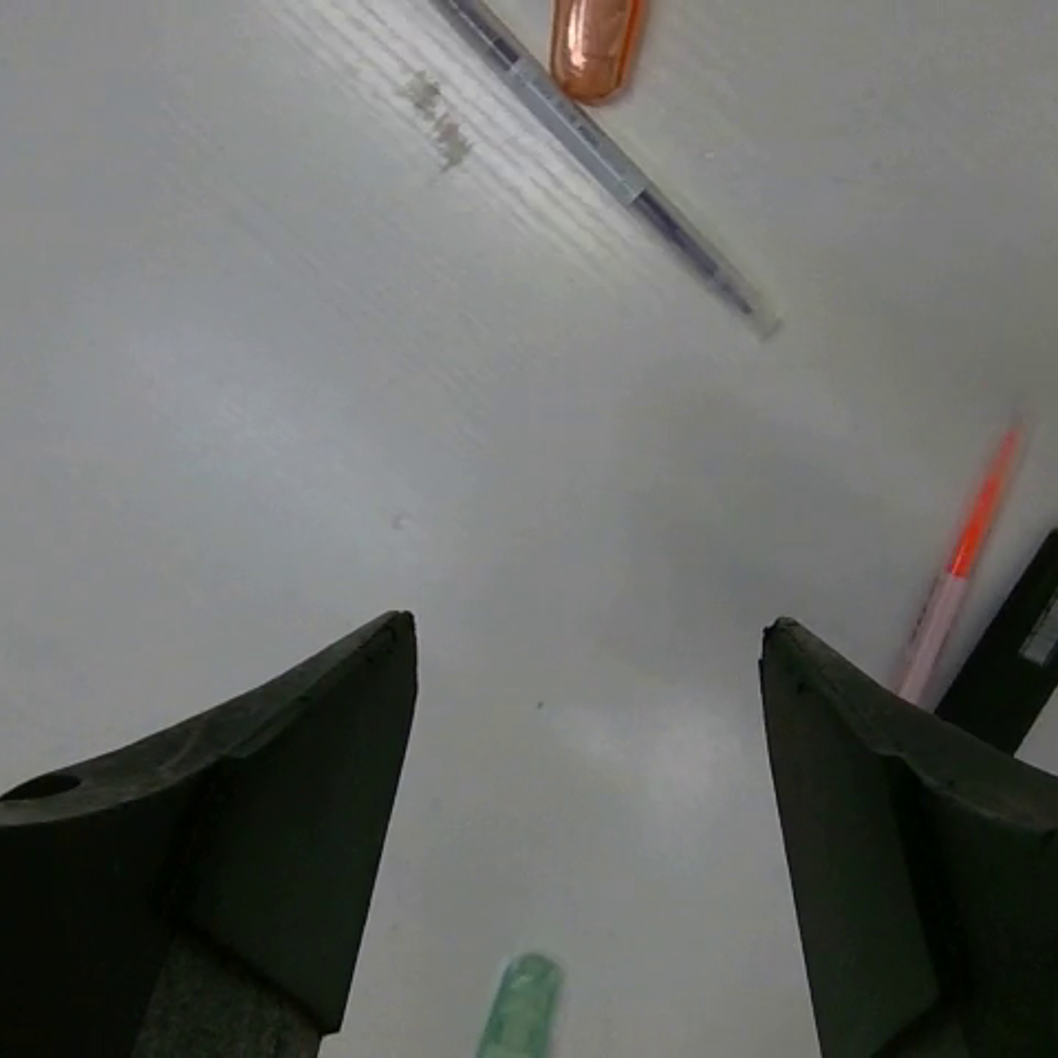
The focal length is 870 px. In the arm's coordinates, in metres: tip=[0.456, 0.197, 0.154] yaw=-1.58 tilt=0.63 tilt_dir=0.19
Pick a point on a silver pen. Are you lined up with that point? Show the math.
Silver pen: at (600, 166)
Spot straight below the gripper: (661, 479)
Offset right in the picture ≈ -0.018 m
Offset up in the picture ≈ 0.093 m
Picture right, in the arm's axes = (cos(yaw), sin(yaw)) = (cos(-1.58), sin(-1.58)) = (-0.009, -1.000)
Picture up, in the arm's axes = (-sin(yaw), cos(yaw)) = (1.000, -0.009)
Move = offset right × picture right + offset up × picture up = -0.018 × (-0.009, -1.000) + 0.093 × (1.000, -0.009) = (0.093, 0.017) m
New position = tip + move = (0.456, 0.197) + (0.093, 0.017) = (0.549, 0.214) m
Distance to move = √(0.093² + 0.017²) = 0.095 m
Lined up (within 0.02 m)? 0.095 ≥ 0.02, so no
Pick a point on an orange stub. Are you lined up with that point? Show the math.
Orange stub: at (596, 40)
Spot straight below the gripper: (661, 479)
Offset right in the picture ≈ -0.018 m
Offset up in the picture ≈ 0.124 m
Picture right, in the arm's axes = (cos(yaw), sin(yaw)) = (cos(-1.58), sin(-1.58)) = (-0.009, -1.000)
Picture up, in the arm's axes = (-sin(yaw), cos(yaw)) = (1.000, -0.009)
Move = offset right × picture right + offset up × picture up = -0.018 × (-0.009, -1.000) + 0.124 × (1.000, -0.009) = (0.124, 0.017) m
New position = tip + move = (0.456, 0.197) + (0.124, 0.017) = (0.580, 0.214) m
Distance to move = √(0.124² + 0.017²) = 0.125 m
Lined up (within 0.02 m)? 0.125 ≥ 0.02, so no
